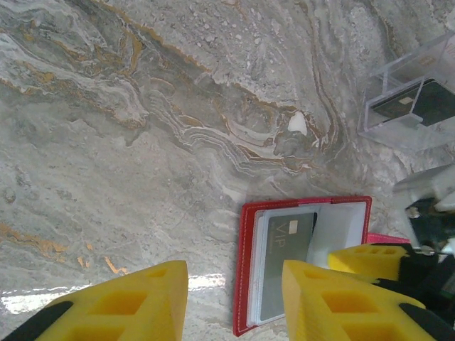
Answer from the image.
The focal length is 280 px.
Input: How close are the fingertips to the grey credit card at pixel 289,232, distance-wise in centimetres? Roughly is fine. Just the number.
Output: 14
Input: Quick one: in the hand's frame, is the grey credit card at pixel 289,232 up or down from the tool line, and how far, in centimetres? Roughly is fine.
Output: down by 7
